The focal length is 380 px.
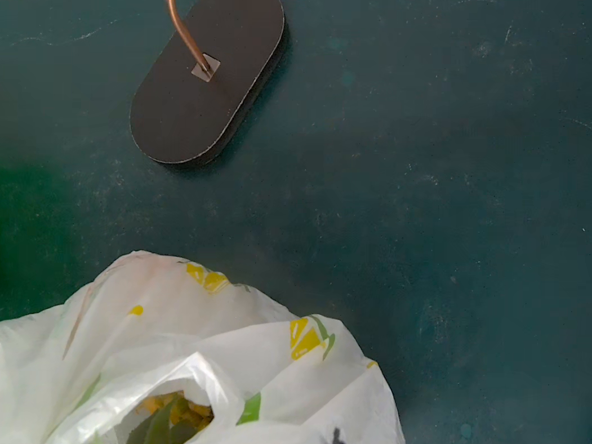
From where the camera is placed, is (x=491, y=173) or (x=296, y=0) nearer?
(x=491, y=173)

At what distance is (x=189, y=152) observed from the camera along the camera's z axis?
1.367 ft

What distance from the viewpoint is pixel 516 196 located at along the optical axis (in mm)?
342

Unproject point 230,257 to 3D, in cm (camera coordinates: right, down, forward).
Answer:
(-6.5, 3.5, 39.3)

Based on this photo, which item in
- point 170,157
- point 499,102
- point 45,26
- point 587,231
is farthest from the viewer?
point 45,26

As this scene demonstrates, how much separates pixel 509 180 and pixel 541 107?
0.08 meters

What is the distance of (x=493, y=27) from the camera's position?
0.39 meters

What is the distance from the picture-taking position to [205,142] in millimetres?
414

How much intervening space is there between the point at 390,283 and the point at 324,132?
162 mm

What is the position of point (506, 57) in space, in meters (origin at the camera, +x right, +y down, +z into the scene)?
(0.213, -0.153, 0.380)

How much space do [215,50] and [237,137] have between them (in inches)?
3.78

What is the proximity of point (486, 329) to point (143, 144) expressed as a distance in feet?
1.28

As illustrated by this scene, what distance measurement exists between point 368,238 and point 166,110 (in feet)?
0.85

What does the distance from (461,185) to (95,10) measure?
500mm

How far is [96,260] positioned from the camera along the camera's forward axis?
0.43 m

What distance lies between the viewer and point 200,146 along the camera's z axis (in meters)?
0.41

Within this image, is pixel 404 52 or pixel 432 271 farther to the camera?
pixel 404 52

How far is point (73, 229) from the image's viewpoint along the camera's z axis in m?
0.45

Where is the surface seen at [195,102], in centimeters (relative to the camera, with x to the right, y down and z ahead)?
(-10.7, -12.0, 43.1)

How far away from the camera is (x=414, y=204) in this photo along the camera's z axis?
1.188 feet

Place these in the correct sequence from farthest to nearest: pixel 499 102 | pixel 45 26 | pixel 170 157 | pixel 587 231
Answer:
pixel 45 26 > pixel 170 157 > pixel 499 102 > pixel 587 231

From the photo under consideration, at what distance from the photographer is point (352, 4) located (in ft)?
1.44

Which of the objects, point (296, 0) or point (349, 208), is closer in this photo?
point (349, 208)
